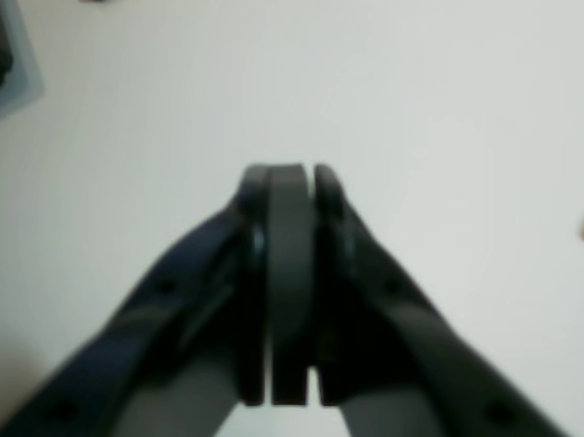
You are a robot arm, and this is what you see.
<question>I'd like the distance from the camera to the spot at pixel (x=487, y=386). (in cm) Number only.</question>
<answer>6.7</answer>
<question>Does the gap between the lens and the spot at pixel (x=215, y=166) exceed 50 centimeters? Write 1 for yes and 0 for no.</question>
<answer>0</answer>
<question>Tell me whether the spot at pixel (x=388, y=18) is closer to the camera than the spot at pixel (x=474, y=294). Write 1 for yes and 0 for no.</question>
<answer>0</answer>
<question>Is the spot at pixel (x=100, y=121) less than 90 centimeters away from where the picture was taken? Write 1 for yes and 0 for no.</question>
<answer>1</answer>
<question>Estimate the true distance between the spot at pixel (x=487, y=386) and the spot at pixel (x=100, y=121). (in cm) Number only.</question>
<answer>37.1</answer>
<question>Can you tell how far the spot at pixel (x=542, y=268) is from the camera, in cm? Number only.</question>
<answer>24.6</answer>
<question>Estimate how far from the lens the spot at pixel (x=200, y=161) is. (in cm) Number only.</question>
<answer>34.1</answer>
